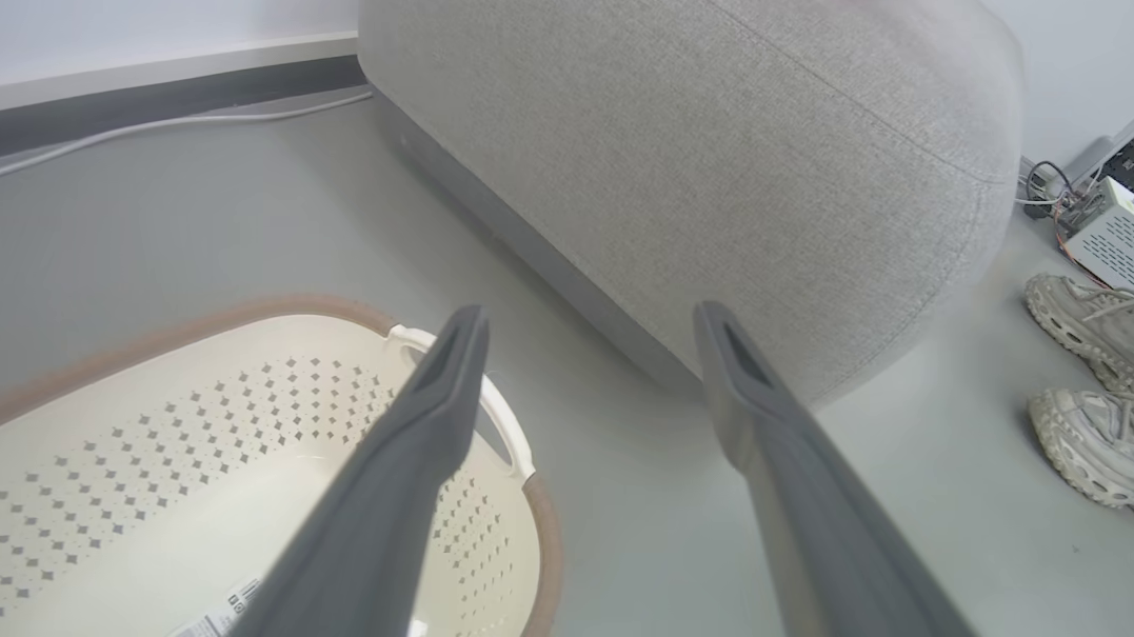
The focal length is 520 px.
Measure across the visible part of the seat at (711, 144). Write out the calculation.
Physical span ≈ 55.0 cm
Edge pixels: (360, 42), (1006, 230)
Span in the image = √((1006 − 360)² + (230 − 42)²) = 673 px
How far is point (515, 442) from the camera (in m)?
0.26
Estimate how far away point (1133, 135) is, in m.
1.28
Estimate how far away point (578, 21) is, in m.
0.35
